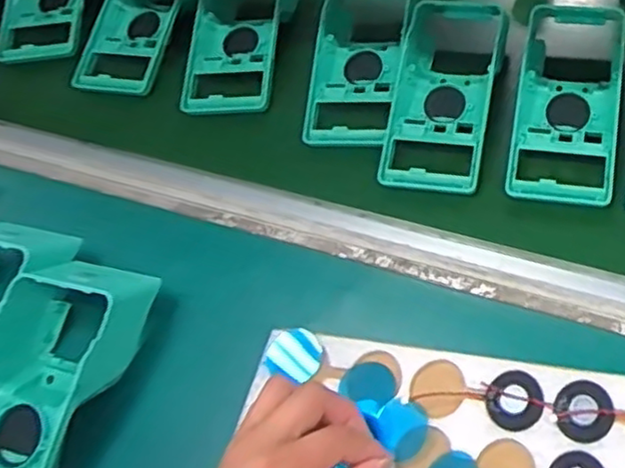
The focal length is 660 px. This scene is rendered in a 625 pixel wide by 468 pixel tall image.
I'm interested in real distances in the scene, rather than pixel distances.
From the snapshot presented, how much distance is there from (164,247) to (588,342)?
1.061 feet

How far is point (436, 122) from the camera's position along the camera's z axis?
20.83 inches

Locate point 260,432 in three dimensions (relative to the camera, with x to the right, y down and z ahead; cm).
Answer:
(-2.2, 10.1, 38.7)

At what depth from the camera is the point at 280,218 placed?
0.55m

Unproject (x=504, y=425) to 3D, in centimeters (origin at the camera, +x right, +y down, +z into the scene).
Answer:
(11.6, 11.2, 39.5)

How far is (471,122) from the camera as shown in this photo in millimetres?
514

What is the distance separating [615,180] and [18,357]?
0.43 metres

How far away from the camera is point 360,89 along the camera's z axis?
57.6 centimetres

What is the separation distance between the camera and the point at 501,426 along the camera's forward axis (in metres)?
0.40

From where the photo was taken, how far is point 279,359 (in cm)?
45.6

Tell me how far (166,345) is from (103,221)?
0.451ft

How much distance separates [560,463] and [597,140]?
0.767 ft

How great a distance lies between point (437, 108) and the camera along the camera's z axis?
21.31 inches

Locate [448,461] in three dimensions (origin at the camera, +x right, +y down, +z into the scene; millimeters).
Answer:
(82, 129, 397)

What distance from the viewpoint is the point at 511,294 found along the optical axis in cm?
44.4

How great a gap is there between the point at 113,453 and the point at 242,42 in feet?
1.20

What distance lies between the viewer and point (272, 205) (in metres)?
0.56

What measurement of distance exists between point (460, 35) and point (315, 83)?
0.477ft
